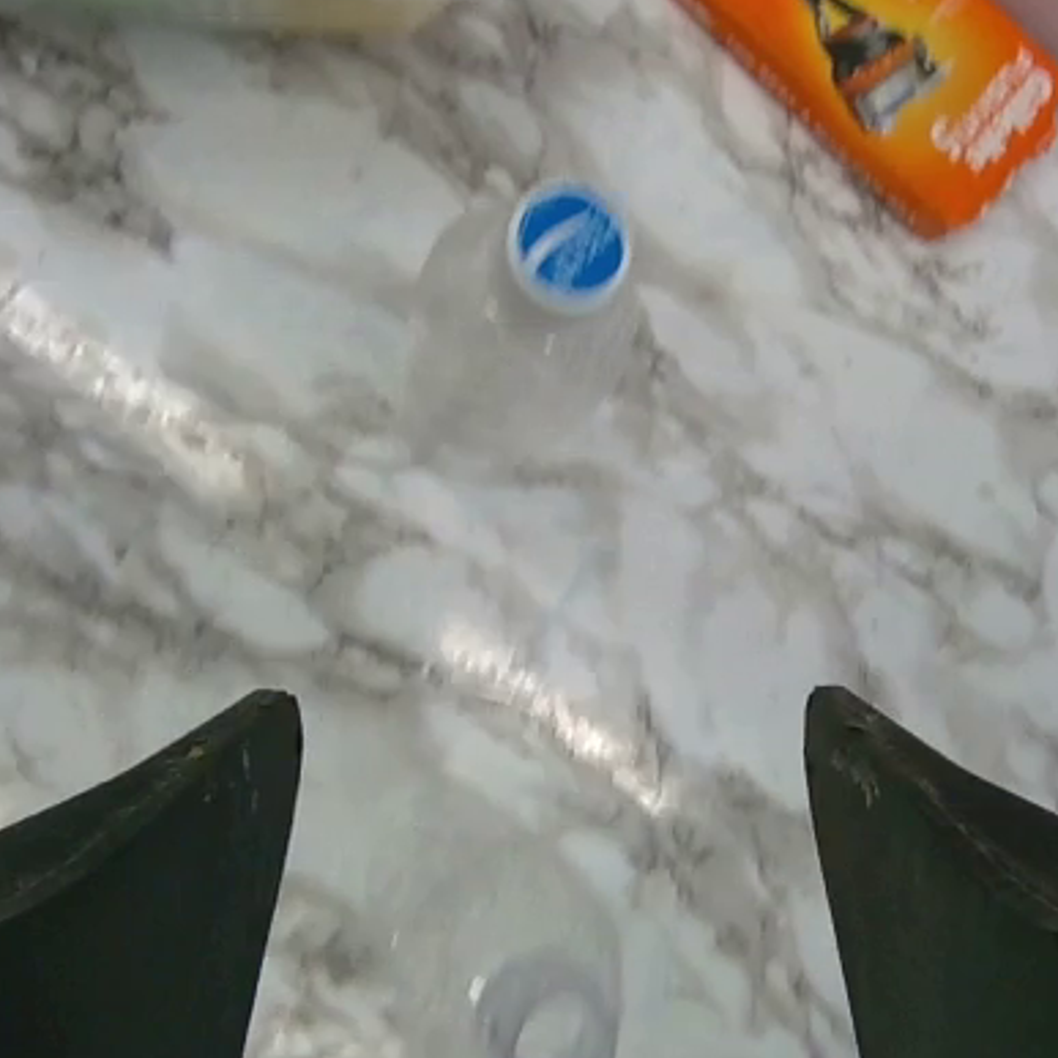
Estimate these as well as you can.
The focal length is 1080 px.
Along the camera's viewing axis, the marble at (66, 482) is 410 millimetres out.
Edge to edge, the blue-topped bottle cap at (570, 247) spans 29 millimetres.
Given the blue-topped bottle cap at (570, 247) and the orange razor box at (843, 4), the farther one from the lens is the orange razor box.
